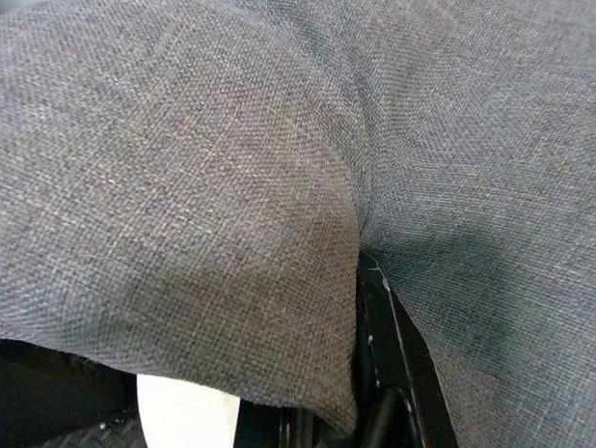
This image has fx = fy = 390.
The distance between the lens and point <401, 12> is 10.1 cm.
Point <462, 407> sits 8.0 cm from the camera.
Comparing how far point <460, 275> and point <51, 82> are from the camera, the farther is point <460, 275>.
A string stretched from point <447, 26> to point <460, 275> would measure 6.8 cm.
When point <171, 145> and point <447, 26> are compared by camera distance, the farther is point <447, 26>.
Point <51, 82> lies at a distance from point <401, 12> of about 8.3 cm.
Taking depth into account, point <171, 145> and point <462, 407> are 7.6 cm apart.
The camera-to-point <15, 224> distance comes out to 5.6 cm.
